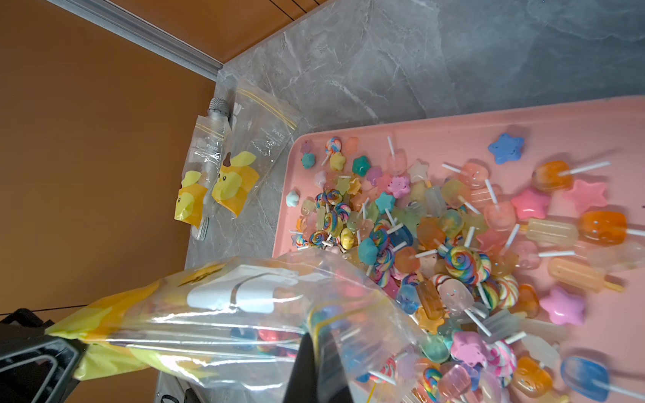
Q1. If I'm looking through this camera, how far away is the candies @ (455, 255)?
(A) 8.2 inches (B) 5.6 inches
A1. (A) 8.2 inches

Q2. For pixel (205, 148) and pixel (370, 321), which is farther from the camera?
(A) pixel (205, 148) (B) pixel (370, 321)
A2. (A) pixel (205, 148)

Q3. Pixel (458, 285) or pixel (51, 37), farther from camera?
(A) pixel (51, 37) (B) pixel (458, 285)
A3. (A) pixel (51, 37)

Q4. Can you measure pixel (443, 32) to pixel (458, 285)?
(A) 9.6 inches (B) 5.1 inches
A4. (A) 9.6 inches

